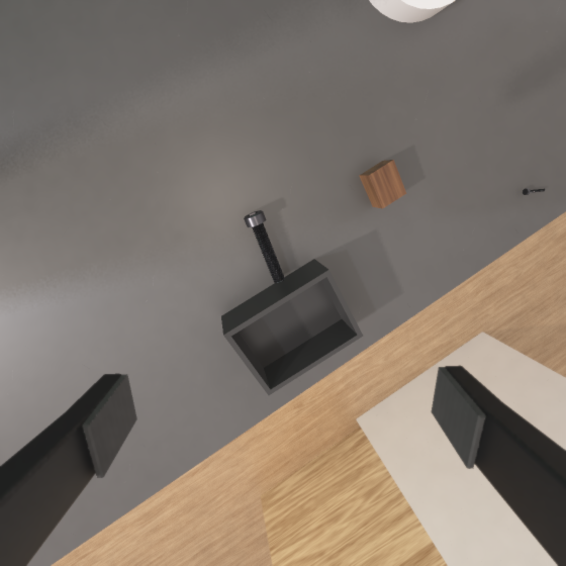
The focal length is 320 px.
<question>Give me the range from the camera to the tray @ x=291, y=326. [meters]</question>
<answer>Approx. 0.334 meters</answer>
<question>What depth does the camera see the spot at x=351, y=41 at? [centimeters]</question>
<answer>Approx. 26.7 centimeters</answer>
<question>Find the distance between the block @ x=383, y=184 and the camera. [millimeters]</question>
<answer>Approx. 292 millimeters</answer>
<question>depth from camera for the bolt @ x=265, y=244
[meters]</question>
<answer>Approx. 0.288 meters</answer>
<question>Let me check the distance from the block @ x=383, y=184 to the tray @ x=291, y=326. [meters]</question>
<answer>Approx. 0.166 meters</answer>
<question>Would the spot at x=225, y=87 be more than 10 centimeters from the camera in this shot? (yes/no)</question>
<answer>Yes</answer>
